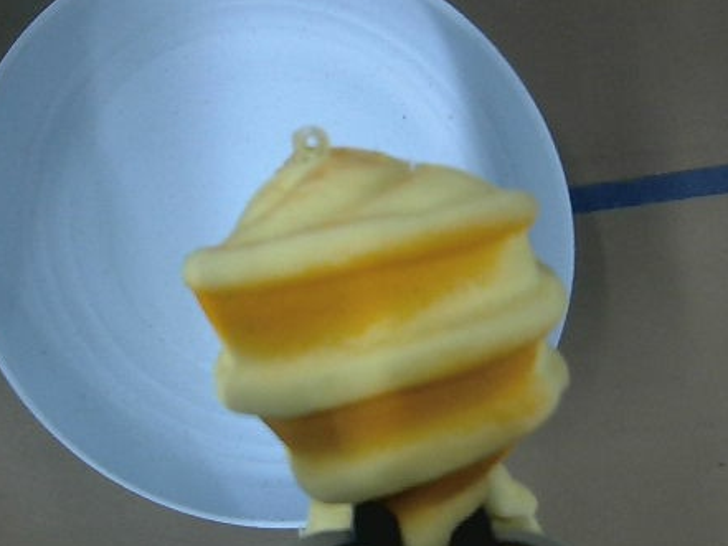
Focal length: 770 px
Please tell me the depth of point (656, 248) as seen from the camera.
0.266 metres.
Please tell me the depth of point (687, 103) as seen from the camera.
0.249 metres.
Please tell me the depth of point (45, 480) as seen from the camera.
0.314 metres.
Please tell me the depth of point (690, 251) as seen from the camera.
0.265 metres.
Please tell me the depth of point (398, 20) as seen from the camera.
0.230 metres.
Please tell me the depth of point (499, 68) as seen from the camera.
0.225 metres.
